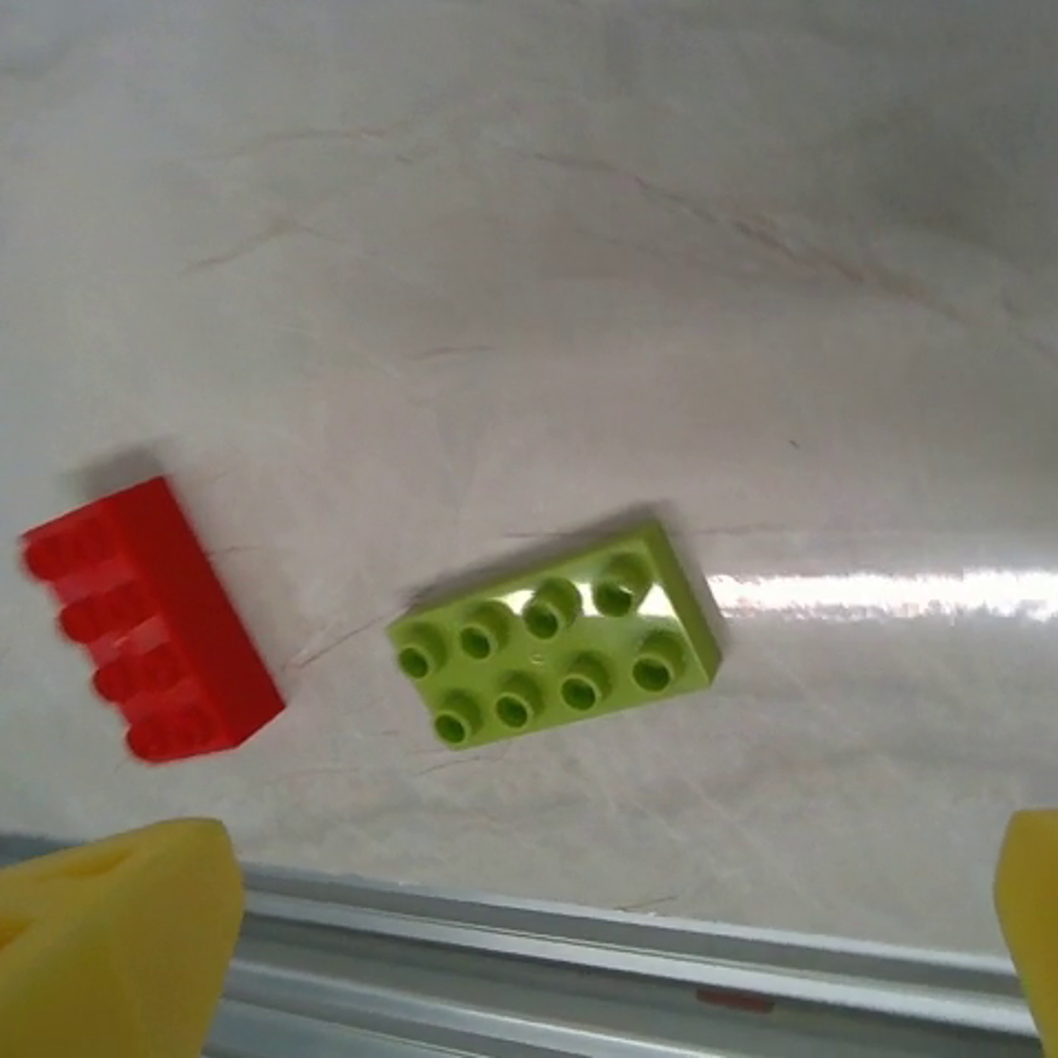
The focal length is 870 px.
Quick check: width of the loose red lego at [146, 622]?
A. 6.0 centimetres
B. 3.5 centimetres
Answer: B
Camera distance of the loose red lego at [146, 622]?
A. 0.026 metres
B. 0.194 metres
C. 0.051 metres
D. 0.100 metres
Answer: B
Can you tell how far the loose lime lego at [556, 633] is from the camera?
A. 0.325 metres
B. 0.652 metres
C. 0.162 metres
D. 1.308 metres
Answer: C
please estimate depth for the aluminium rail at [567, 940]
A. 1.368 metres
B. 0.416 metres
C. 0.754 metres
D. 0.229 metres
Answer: D
